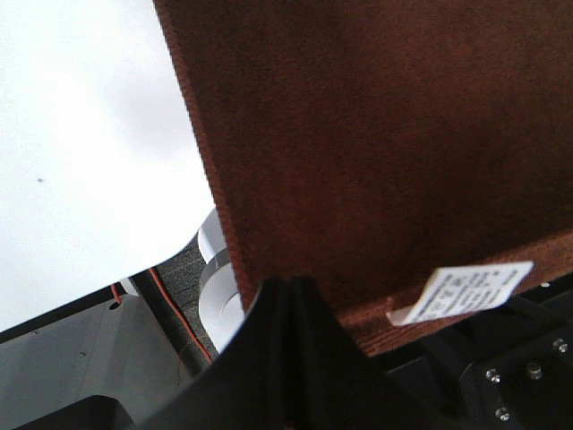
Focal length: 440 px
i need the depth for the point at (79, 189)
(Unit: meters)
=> 0.246
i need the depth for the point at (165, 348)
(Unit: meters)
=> 1.077
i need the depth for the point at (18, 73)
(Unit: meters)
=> 0.221
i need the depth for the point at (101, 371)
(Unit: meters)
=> 0.774
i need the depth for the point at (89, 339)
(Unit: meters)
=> 0.856
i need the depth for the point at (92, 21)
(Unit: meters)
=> 0.218
